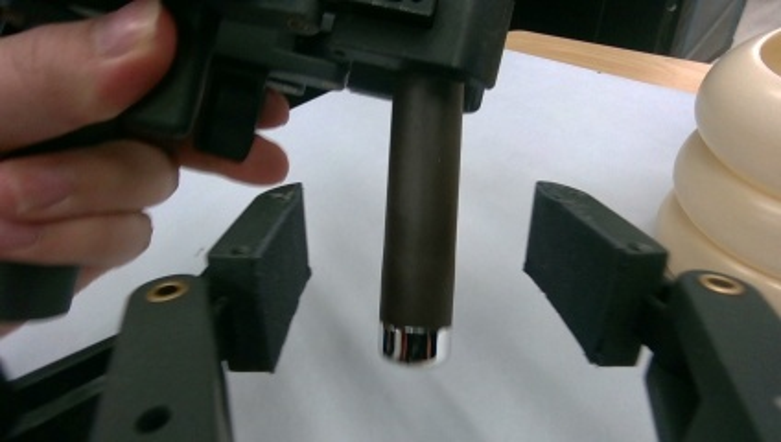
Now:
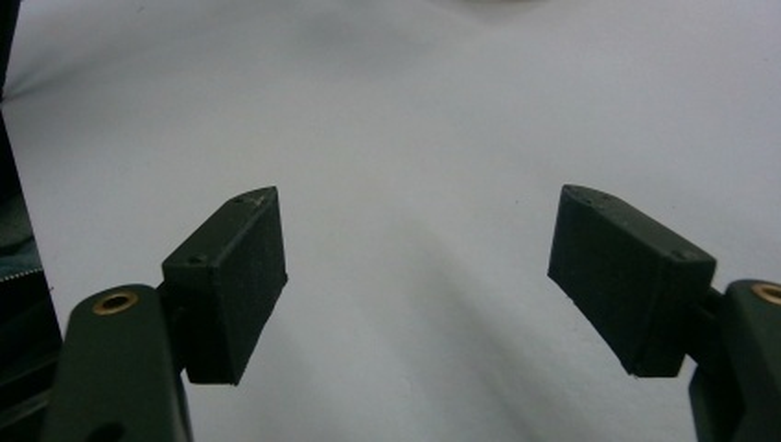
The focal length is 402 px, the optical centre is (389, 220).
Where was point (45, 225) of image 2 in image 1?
out of view
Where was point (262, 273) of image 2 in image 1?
on the gripper
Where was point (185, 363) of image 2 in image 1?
on the gripper
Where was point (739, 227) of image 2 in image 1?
out of view
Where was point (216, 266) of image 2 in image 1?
on the gripper
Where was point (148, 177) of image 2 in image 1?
out of view
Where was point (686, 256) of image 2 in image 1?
on the gripper
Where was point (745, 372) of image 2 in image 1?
on the gripper
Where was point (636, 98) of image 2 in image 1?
out of view
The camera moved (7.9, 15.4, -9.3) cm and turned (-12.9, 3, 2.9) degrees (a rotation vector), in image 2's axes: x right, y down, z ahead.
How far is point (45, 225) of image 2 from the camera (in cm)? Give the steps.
In image 1: out of view, so can't triangulate
Depth ≈ 21.8 cm
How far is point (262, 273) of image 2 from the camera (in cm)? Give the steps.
In image 1: it moves with the camera, so can't triangulate
Depth ≈ 8.8 cm
